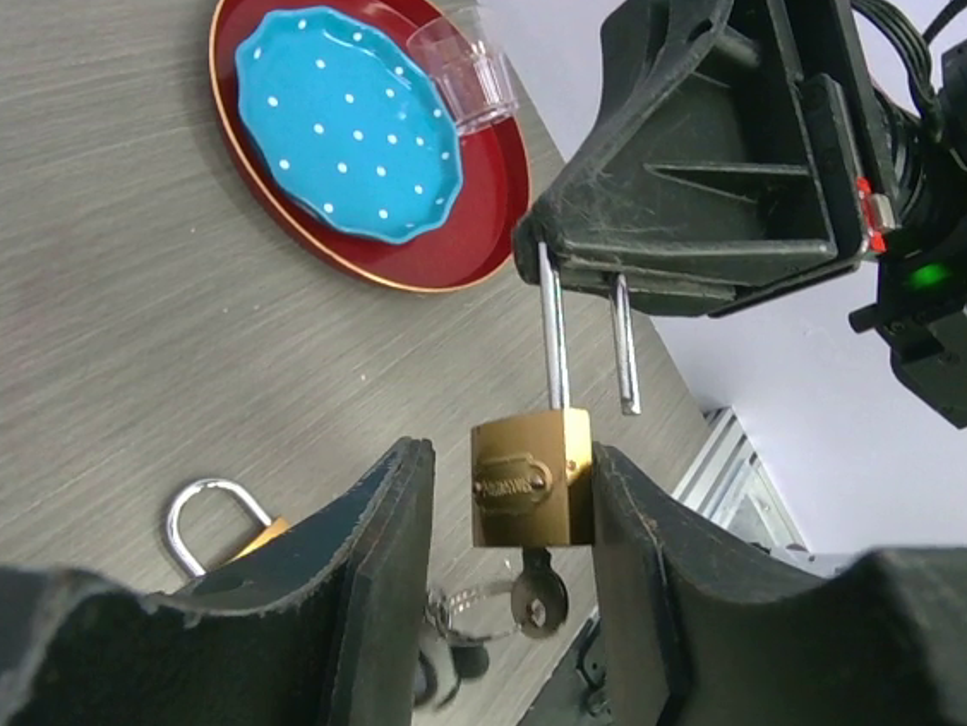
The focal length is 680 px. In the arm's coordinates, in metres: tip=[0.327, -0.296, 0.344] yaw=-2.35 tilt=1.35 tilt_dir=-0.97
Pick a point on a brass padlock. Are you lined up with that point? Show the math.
Brass padlock: at (528, 481)
Where the gripper would land if lowered straight down: (511, 455)
Offset right in the picture ~ -0.006 m (as if seen from straight overhead; perspective puts the point's pixel right of the landing spot)
Offset up in the picture ~ -0.008 m
Picture right, in the arm's axes = (cos(yaw), sin(yaw)) = (cos(-2.35), sin(-2.35)) = (-0.703, -0.711)
Picture up, in the arm's axes = (-sin(yaw), cos(yaw)) = (0.711, -0.703)
Move = offset right * picture right + offset up * picture up = -0.006 * (-0.703, -0.711) + (-0.008) * (0.711, -0.703) = (-0.001, 0.010) m
Goal = tip + move = (0.327, -0.296) + (-0.001, 0.010) = (0.326, -0.286) m
Length of the move = sqrt((-0.001)**2 + 0.010**2) = 0.010 m
Lined up (within 0.02 m)? 0.010 < 0.02, so yes
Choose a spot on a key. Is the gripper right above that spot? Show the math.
Key: at (537, 594)
Where the gripper would land if lowered straight down: (511, 455)
Offset right in the picture ~ 0.002 m
Offset up in the picture ~ -0.029 m
Picture right, in the arm's axes = (cos(yaw), sin(yaw)) = (cos(-2.35), sin(-2.35)) = (-0.703, -0.711)
Picture up, in the arm's axes = (-sin(yaw), cos(yaw)) = (0.711, -0.703)
Move = offset right * picture right + offset up * picture up = 0.002 * (-0.703, -0.711) + (-0.029) * (0.711, -0.703) = (-0.022, 0.019) m
Goal = tip + move = (0.327, -0.296) + (-0.022, 0.019) = (0.305, -0.277) m
Length of the move = sqrt((-0.022)**2 + 0.019**2) = 0.029 m
Lined up (within 0.02 m)? 0.029 >= 0.02, so no
